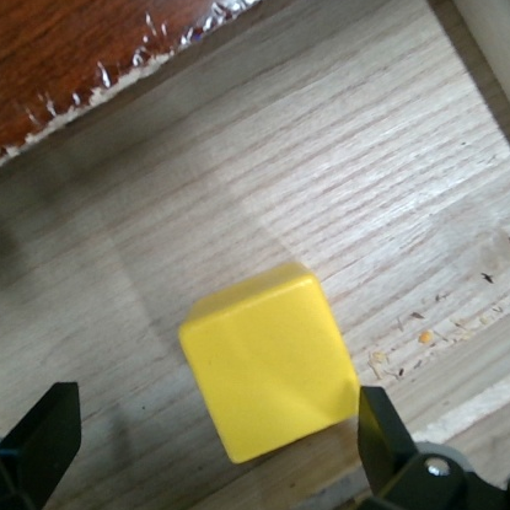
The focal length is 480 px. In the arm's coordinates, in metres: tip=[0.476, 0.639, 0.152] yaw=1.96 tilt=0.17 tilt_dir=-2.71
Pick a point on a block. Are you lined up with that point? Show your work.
Block: pixel (261, 339)
Going straight down, the gripper lands at: (223, 397)
Offset right in the image: about 0.012 m
Offset up in the image: about 0.022 m
Image right, in the arm's axes = (cos(yaw), sin(yaw)) = (cos(1.96), sin(1.96)) = (-0.379, 0.925)
Image up, in the arm's axes = (-sin(yaw), cos(yaw)) = (-0.925, -0.379)
Move = offset right * image right + offset up * image up = 0.012 * (-0.379, 0.925) + 0.022 * (-0.925, -0.379) = (-0.025, 0.003) m
Goal = tip + move = (0.476, 0.639) + (-0.025, 0.003) = (0.451, 0.642) m
Length of the move = sqrt((-0.025)^2 + 0.003^2) = 0.025 m
Lined up (within 0.02 m)? 0.025 >= 0.02, so no
